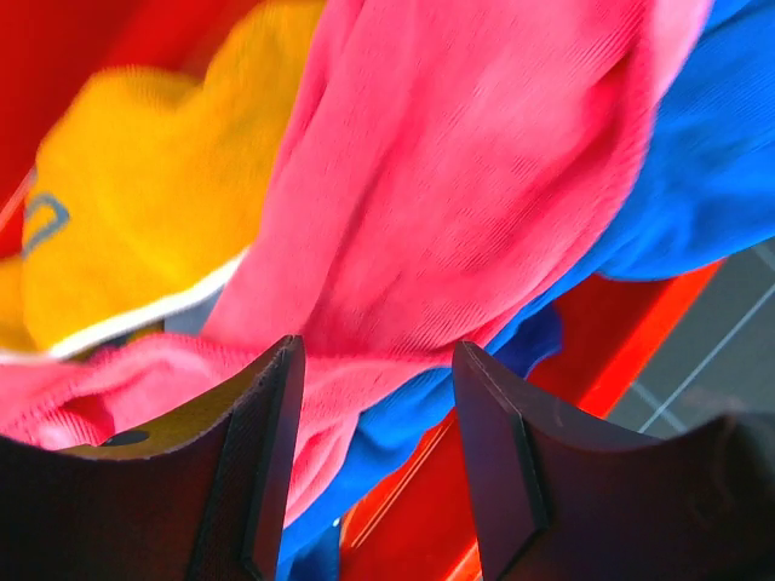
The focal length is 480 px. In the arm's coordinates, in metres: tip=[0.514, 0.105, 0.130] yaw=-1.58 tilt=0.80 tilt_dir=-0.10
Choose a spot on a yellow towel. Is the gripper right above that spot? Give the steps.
Yellow towel: at (154, 166)
Where the gripper would land: (374, 342)
Gap right in the image ≈ -0.081 m
Gap up in the image ≈ 0.064 m
Image right, in the arm's axes = (cos(yaw), sin(yaw)) = (cos(-1.58), sin(-1.58)) = (-0.009, -1.000)
Image up, in the arm's axes = (-sin(yaw), cos(yaw)) = (1.000, -0.009)
Move = gap right · image right + gap up · image up = -0.081 · (-0.009, -1.000) + 0.064 · (1.000, -0.009) = (0.065, 0.080) m
Goal = tip + move = (0.514, 0.105) + (0.065, 0.080) = (0.579, 0.185) m
Distance to move = √(0.065² + 0.080²) = 0.103 m
Lined up (within 0.02 m)? 0.103 ≥ 0.02, so no
